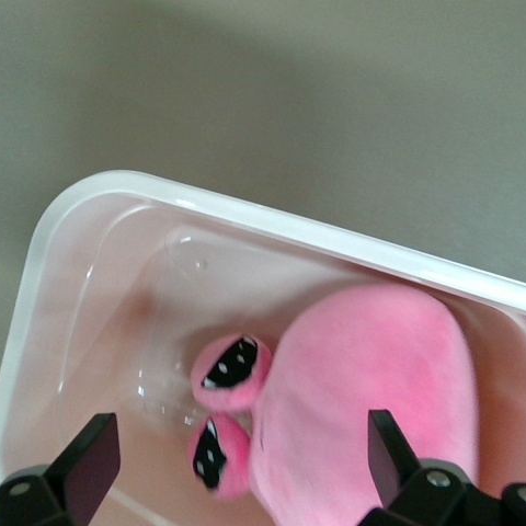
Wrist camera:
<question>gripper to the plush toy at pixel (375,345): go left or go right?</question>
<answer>right</answer>
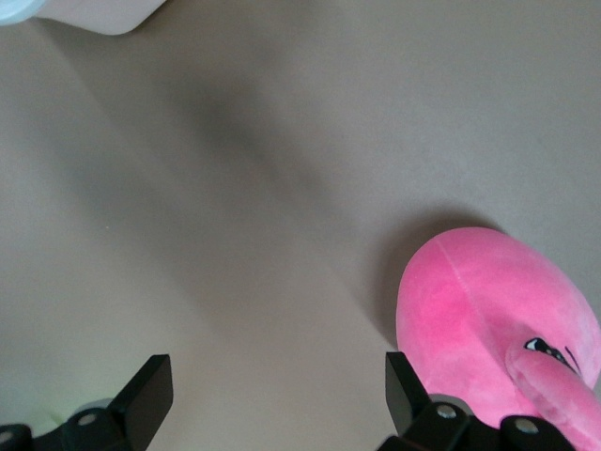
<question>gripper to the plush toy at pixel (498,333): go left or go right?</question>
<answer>right</answer>
